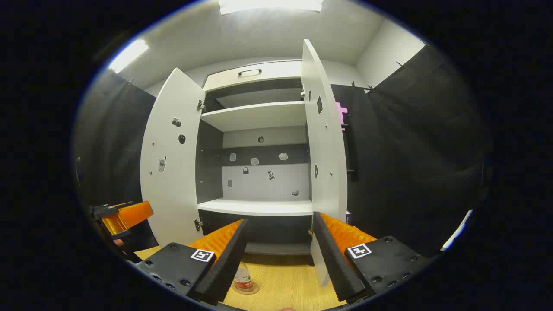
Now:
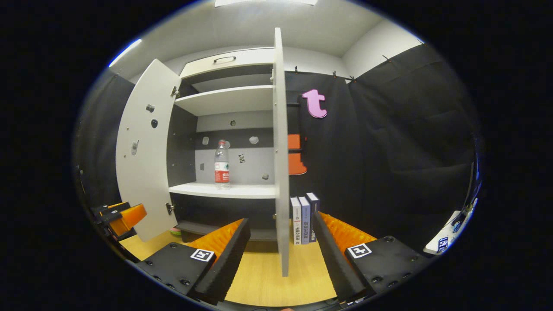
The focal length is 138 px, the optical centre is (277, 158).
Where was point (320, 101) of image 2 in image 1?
[343, 114]
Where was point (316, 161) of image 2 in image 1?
hidden
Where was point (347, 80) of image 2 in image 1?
[366, 90]
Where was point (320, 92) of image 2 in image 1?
[342, 105]
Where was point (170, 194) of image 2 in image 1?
[199, 211]
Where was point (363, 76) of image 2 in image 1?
[381, 85]
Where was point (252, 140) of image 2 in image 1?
[281, 157]
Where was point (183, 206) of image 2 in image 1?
[212, 223]
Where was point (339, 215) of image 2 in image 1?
[364, 227]
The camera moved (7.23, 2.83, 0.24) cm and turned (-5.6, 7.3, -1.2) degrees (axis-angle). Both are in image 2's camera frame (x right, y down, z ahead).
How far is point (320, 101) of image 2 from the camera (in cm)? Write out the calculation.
Match in image 1: (343, 114)
Lens distortion: too large to triangulate
Depth ≈ 101.5 cm
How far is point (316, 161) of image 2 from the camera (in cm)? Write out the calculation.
Match in image 1: hidden, so can't triangulate
Depth ≈ 98.1 cm
